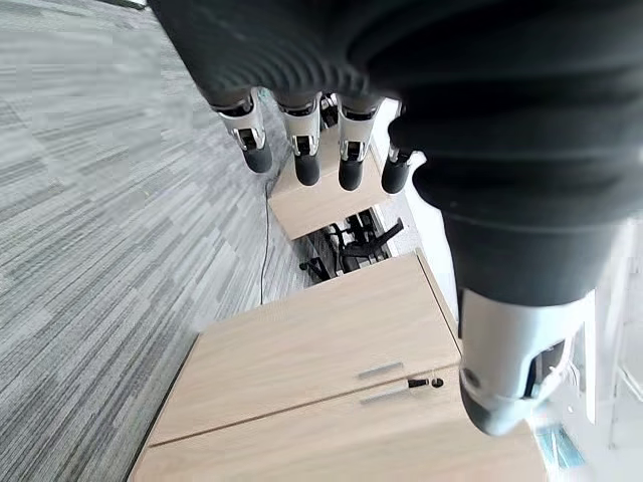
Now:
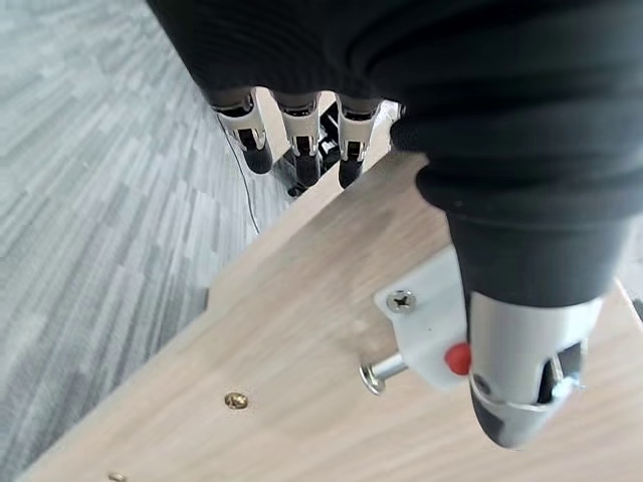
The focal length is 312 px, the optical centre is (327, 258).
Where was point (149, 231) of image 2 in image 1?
[171, 265]
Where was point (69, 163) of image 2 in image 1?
[134, 187]
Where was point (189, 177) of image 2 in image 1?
[223, 228]
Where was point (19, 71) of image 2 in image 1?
[128, 104]
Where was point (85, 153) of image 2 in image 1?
[150, 183]
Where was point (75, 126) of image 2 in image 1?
[152, 159]
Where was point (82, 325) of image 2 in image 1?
[78, 334]
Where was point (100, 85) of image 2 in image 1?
[185, 134]
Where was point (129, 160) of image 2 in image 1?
[181, 199]
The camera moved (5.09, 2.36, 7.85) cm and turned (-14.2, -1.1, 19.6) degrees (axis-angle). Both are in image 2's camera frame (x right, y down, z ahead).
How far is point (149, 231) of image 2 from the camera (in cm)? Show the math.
In image 1: (171, 265)
Lens distortion: small
With the camera's turn undone = (171, 265) rotated by (14.2, 1.1, -19.6) degrees = (176, 240)
Disparity in x = 176 − 149 = 27 px
Pixels from centre = 176 − 327 = -151 px
Depth = (focal length × move right − pixels from centre × move ahead) ÷ disparity = (312 × 5.09 − (-151) × 7.85) ÷ 27 = (1588.08 − (-1185.35)) ÷ 27 = 2773.43 ÷ 27 = 102.7 cm
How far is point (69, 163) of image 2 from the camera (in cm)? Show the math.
In image 1: (134, 187)
Lens distortion: small
With the camera's turn undone = (134, 187) rotated by (14.2, 1.1, -19.6) degrees = (104, 177)
Disparity in x = 104 − 69 = 35 px
Pixels from centre = 104 − 327 = -223 px
Depth = (focal length × move right − pixels from centre × move ahead) ÷ disparity = (312 × 5.09 − (-223) × 7.85) ÷ 35 = (1588.08 − (-1750.55)) ÷ 35 = 3338.63 ÷ 35 = 95.4 cm
